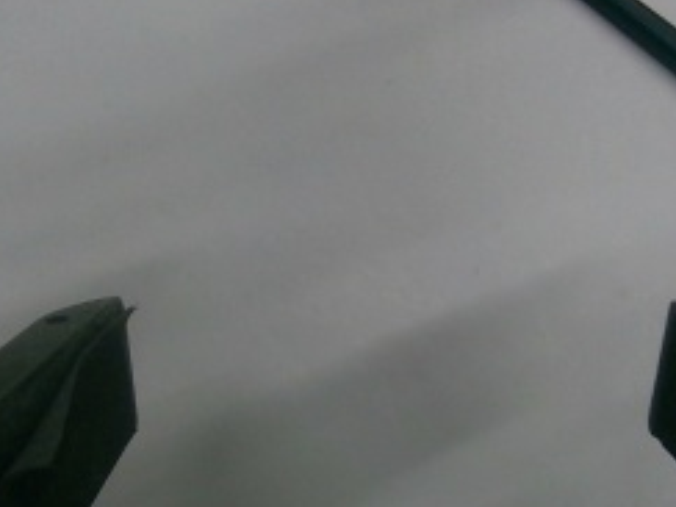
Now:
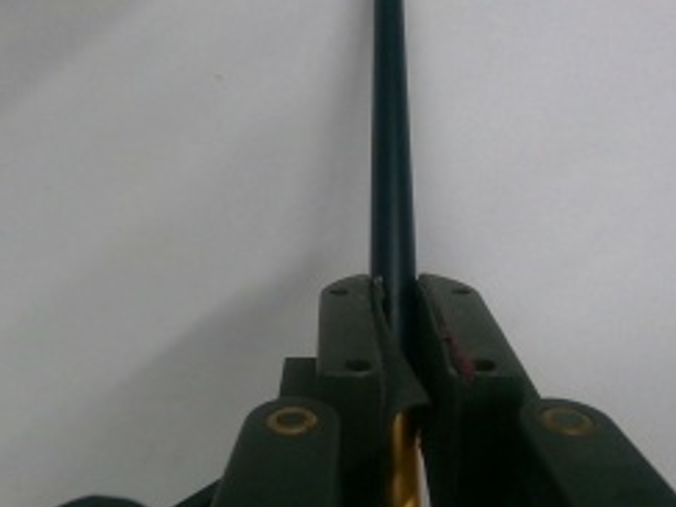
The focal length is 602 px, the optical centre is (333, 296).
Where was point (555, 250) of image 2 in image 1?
out of view
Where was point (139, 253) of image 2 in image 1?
[636, 103]
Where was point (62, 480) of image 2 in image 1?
[519, 274]
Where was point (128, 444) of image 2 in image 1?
[585, 263]
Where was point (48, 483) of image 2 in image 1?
[506, 271]
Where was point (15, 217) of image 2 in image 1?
[539, 36]
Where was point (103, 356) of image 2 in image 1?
[583, 178]
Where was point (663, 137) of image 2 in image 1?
out of view
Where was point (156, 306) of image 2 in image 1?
[639, 153]
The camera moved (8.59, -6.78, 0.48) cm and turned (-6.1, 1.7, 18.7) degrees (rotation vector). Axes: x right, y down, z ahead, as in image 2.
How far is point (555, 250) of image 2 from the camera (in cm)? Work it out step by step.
Match in image 1: out of view, so can't triangulate
Depth by eye: about 13.4 cm
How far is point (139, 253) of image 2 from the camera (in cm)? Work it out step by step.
Match in image 1: (636, 103)
Lens distortion: small
Without the rotation = (636, 103) rotated by (6.1, -1.7, -18.7) degrees = (538, -55)
Shift in x = 538 - 139 = 399 px
Pixels from centre = 538 - 333 = 205 px
Depth = (focal length * move right - pixels from centre * move ahead) / shift = (602 * 8.59 - 205 * 0.48) / 399 = (5171.18 - 98.4) / 399 = 5072.78 / 399 = 12.7 cm
